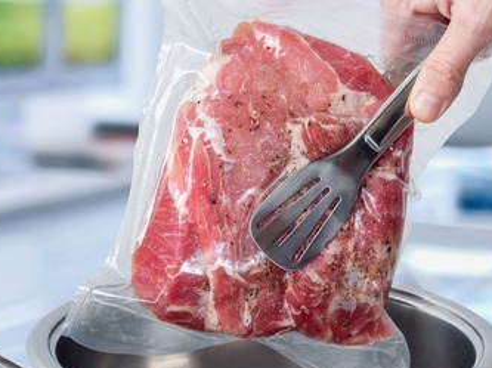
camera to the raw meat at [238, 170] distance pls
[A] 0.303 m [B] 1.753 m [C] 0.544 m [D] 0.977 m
[D]
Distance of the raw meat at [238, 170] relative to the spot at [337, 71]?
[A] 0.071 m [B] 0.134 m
[A]
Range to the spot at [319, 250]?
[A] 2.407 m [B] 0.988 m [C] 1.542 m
[B]
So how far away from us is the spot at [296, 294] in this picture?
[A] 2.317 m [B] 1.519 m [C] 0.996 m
[C]
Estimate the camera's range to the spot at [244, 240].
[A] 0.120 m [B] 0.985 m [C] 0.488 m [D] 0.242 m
[B]
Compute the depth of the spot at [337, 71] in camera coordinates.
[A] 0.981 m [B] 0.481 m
[A]
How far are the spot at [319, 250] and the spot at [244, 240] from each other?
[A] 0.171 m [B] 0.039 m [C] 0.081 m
[B]
